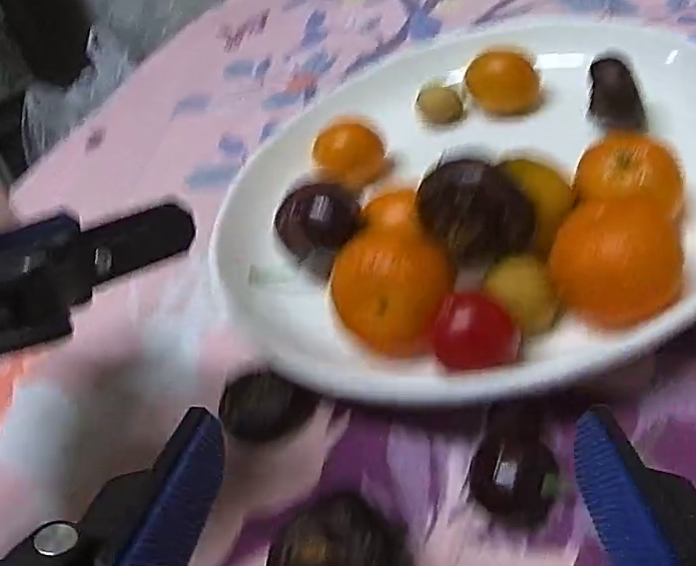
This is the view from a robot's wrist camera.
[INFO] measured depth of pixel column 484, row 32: 0.338 metres.
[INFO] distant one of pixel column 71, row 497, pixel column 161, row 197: Pixel column 161, row 197.
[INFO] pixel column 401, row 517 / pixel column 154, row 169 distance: 0.340 metres.
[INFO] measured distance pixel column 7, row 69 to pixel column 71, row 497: 1.723 metres.
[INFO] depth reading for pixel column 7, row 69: 1.539 metres.
